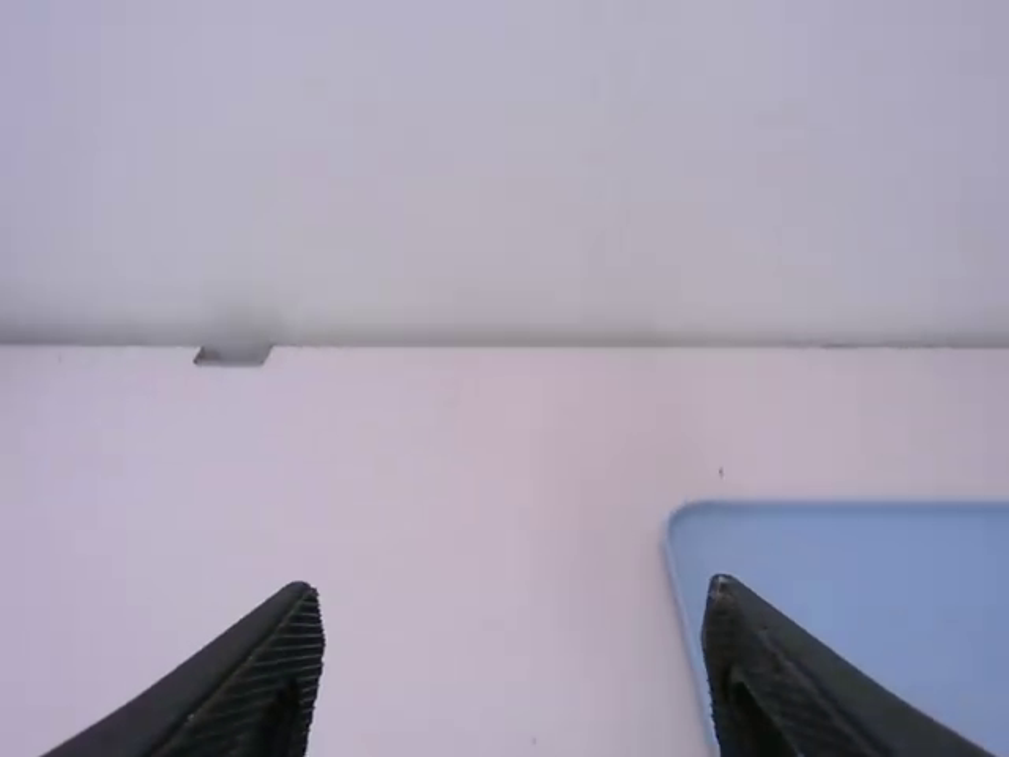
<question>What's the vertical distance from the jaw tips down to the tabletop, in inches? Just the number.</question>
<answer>9.6</answer>
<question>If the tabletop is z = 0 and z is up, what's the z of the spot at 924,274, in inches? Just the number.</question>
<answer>2.7</answer>
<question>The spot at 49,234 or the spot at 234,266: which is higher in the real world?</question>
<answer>spot at 49,234</answer>
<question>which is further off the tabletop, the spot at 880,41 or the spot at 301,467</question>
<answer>spot at 880,41</answer>
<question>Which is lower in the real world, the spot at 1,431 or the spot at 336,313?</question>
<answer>spot at 1,431</answer>
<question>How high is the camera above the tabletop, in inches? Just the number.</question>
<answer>13.0</answer>
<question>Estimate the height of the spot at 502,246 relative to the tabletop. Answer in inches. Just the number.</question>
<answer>3.5</answer>
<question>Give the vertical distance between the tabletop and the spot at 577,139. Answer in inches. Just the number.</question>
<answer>7.1</answer>
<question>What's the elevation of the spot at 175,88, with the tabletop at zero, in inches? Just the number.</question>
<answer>8.5</answer>
